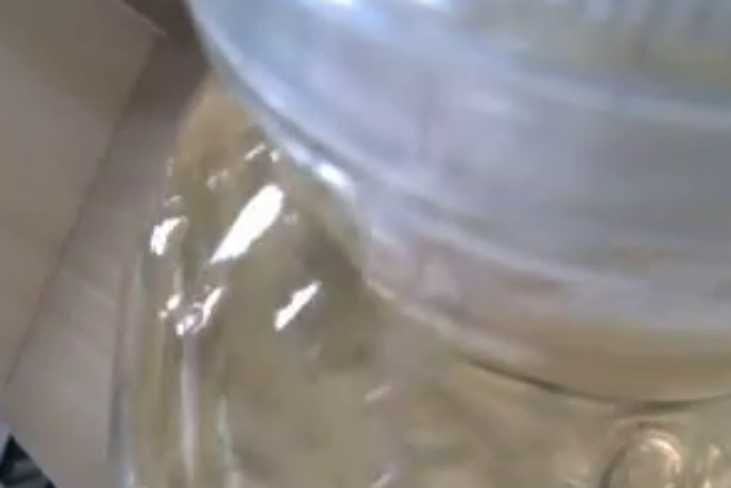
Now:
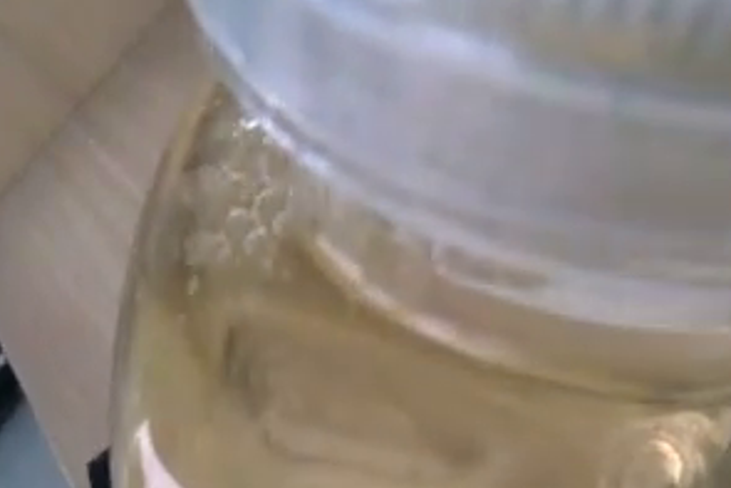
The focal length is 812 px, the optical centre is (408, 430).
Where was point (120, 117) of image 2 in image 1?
[100, 253]
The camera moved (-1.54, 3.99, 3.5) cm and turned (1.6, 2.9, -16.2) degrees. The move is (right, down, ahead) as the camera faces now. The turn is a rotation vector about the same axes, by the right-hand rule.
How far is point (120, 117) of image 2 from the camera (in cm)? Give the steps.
In image 1: (100, 253)
Lens distortion: small
Without the rotation = (100, 253) rotated by (-1.6, -2.9, 16.2) degrees = (115, 188)
Shift in y = 188 - 117 = 71 px
Pixels from centre = 188 - 430 = -242 px
Depth = (focal length * move down - pixels from centre * move ahead) / shift = (812 * 3.99 - (-242) * 3.5) / 71 = (3239.88 - (-847)) / 71 = 4086.88 / 71 = 57.6 cm
